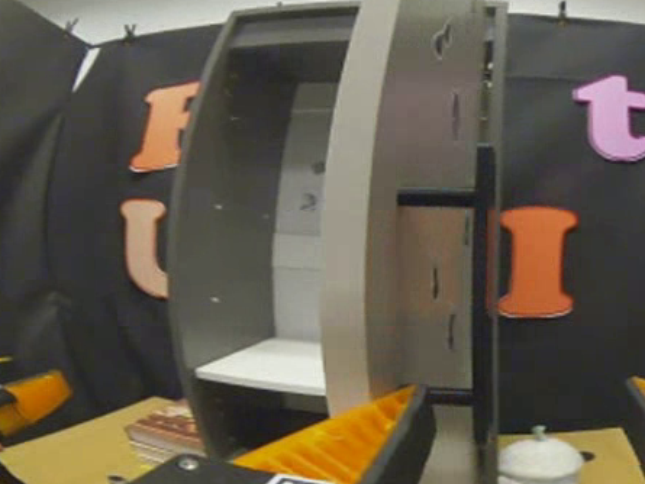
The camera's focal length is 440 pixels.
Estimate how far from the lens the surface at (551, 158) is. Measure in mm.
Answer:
830 mm
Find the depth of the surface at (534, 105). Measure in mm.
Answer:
845 mm
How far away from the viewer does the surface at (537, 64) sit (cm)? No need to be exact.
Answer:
85 cm
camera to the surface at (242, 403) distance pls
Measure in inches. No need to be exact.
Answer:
28 in
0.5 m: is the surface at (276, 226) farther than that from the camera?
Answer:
yep
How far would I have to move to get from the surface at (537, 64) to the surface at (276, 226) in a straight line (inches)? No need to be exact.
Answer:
28 in
